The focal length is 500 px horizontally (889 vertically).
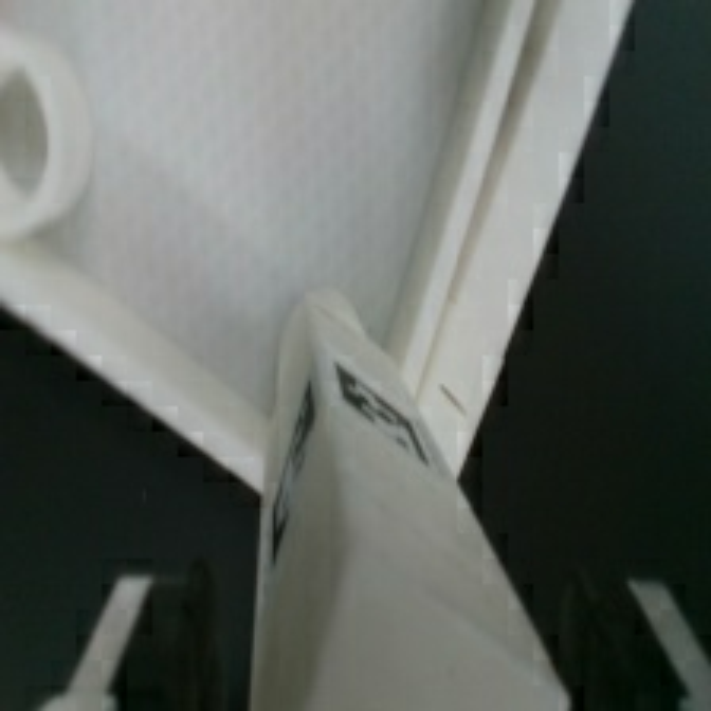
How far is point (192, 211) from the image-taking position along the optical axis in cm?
17.4

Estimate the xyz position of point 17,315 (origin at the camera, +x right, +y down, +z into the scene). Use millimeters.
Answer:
(-117, -7, 171)

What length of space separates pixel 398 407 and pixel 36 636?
16.2cm

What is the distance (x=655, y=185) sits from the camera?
20.1 centimetres

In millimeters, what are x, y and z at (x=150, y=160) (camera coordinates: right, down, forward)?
(-71, -36, 169)

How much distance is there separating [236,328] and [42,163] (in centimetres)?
6.8

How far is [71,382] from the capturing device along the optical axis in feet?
0.579

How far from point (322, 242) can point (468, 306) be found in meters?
0.054

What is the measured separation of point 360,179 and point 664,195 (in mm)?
124

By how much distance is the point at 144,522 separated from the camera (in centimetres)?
18.7

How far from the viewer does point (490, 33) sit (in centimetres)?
17.1

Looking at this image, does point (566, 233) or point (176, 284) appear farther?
point (566, 233)

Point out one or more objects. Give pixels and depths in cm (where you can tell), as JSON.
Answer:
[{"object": "tabletop", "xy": [239, 223], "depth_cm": 17.7}, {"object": "leg", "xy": [382, 525]}]

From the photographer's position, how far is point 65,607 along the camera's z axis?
18.7 cm

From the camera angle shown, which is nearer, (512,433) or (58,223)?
(58,223)

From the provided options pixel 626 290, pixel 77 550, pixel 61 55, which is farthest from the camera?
pixel 626 290

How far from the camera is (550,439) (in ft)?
0.685

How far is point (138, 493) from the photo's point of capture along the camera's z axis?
0.608 feet
